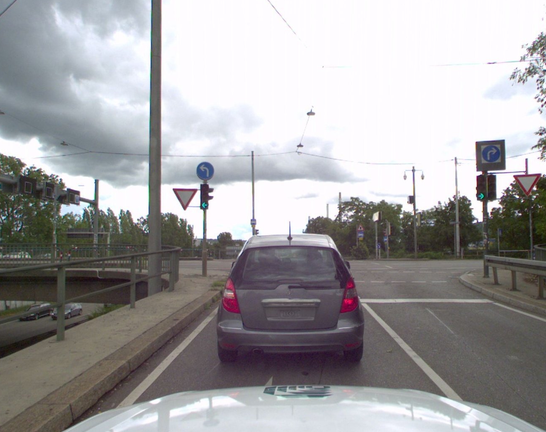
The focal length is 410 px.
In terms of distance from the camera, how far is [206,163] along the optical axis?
14185 millimetres

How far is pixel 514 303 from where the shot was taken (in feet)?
28.0

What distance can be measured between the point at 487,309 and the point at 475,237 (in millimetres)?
45866

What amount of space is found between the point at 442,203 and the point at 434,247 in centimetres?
540

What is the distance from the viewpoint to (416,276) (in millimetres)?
15262

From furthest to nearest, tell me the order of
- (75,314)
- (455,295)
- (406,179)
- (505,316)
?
1. (75,314)
2. (406,179)
3. (455,295)
4. (505,316)

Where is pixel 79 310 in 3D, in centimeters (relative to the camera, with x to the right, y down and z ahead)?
(-2253, 1098, 4831)

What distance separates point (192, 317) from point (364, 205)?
222 feet

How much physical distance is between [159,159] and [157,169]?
0.27 m

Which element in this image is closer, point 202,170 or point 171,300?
point 171,300

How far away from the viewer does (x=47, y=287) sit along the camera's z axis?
17.1 meters

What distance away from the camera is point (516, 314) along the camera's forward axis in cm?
759

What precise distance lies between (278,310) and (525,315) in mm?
5529

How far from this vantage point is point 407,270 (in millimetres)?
17998

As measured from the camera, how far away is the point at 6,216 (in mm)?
79903

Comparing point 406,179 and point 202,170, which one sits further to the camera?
point 406,179

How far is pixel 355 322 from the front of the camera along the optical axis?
4480 mm

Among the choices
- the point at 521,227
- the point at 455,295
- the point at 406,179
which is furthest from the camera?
the point at 521,227

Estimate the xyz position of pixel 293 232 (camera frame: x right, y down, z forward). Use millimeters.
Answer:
(282, 223, 5406)

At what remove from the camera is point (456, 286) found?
12.1 m

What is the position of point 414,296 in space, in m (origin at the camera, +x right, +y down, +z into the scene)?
(3.56, 1.99, 9.97)

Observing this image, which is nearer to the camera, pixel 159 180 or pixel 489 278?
pixel 159 180

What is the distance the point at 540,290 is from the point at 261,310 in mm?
8642
